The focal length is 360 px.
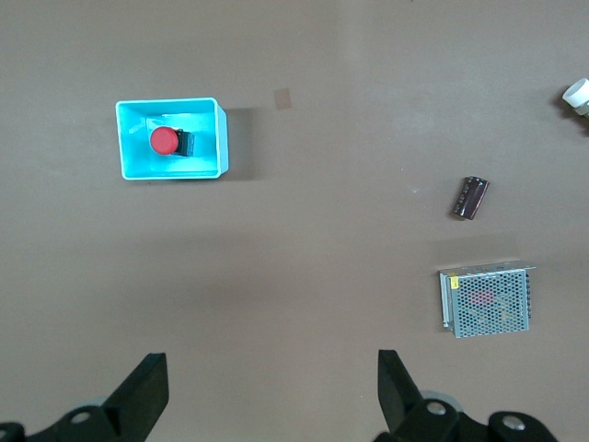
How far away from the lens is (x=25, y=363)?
644 millimetres

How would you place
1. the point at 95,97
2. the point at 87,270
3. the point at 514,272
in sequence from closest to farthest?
the point at 514,272 < the point at 95,97 < the point at 87,270

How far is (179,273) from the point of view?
0.595 meters

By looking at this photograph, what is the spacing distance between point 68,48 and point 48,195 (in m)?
0.237

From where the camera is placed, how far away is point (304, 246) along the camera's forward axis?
573mm

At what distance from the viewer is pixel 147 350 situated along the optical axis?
62.2 cm

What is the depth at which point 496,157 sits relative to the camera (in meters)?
0.529

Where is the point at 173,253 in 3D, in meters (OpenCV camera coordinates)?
(-0.205, 0.048, 0.590)

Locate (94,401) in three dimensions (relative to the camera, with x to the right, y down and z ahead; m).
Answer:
(-0.372, 0.324, 0.647)

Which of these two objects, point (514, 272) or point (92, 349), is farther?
point (92, 349)

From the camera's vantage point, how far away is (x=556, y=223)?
538mm

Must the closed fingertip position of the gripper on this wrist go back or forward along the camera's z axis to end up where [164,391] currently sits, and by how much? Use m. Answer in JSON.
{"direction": "back", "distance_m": 0.020}

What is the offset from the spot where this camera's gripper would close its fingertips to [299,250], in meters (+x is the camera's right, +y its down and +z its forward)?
(0.014, -0.021, 0.410)

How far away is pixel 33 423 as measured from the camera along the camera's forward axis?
662 mm

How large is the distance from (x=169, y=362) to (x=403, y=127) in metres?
0.552

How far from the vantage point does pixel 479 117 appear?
0.522m

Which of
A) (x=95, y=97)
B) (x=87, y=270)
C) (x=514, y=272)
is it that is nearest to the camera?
(x=514, y=272)

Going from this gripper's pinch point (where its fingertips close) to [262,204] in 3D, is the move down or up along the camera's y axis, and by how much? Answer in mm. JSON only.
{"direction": "up", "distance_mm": 94}

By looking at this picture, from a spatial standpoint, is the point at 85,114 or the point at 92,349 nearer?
the point at 85,114

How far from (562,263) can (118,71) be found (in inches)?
29.58

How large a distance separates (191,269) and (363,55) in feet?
1.403

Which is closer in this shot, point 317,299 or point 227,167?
point 227,167

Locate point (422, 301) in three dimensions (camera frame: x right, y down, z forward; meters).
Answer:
(0.202, 0.123, 0.573)

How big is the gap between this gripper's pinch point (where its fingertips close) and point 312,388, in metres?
0.500

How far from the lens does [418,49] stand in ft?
1.680

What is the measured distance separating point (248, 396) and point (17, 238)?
1.581 feet

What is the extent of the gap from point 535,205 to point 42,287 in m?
0.822
